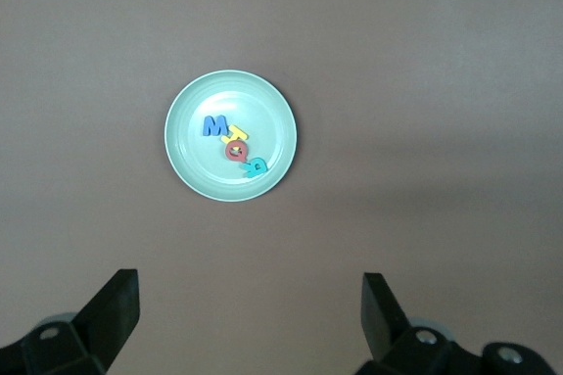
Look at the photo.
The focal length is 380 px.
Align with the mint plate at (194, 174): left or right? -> left
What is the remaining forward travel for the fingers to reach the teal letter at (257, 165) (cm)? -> 43
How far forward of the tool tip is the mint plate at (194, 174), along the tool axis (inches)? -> 17
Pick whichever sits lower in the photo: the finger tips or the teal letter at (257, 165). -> the finger tips
